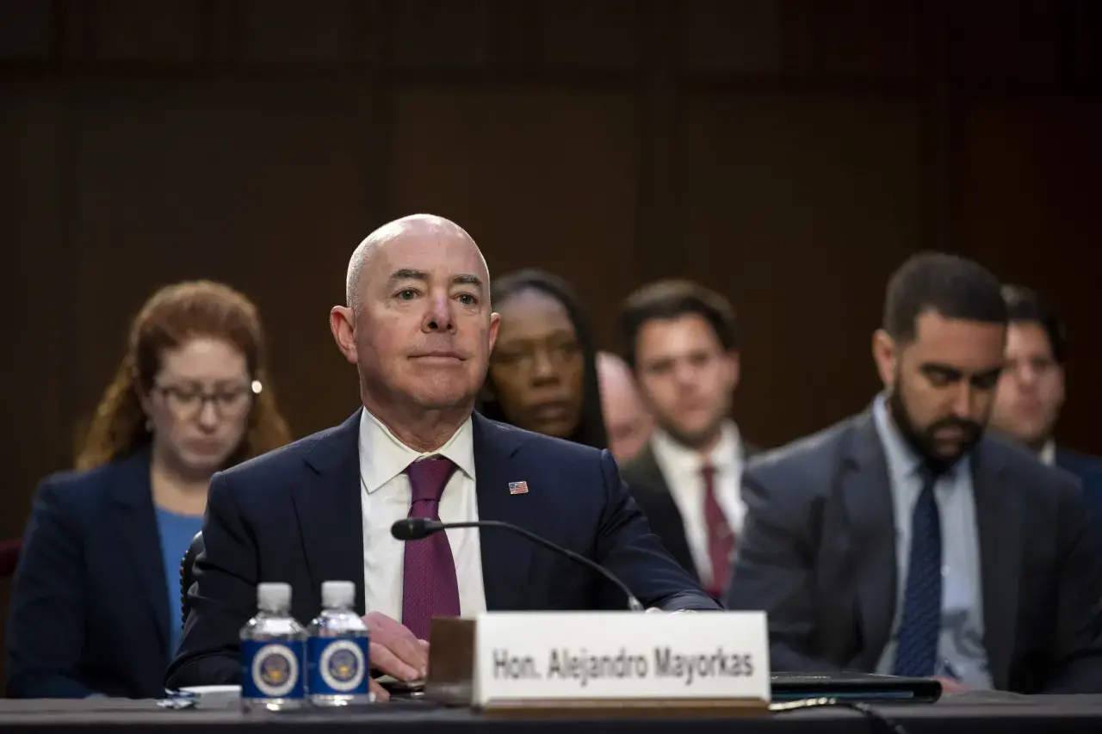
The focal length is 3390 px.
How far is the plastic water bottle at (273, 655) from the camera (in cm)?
423.0
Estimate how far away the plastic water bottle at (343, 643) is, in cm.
428.1
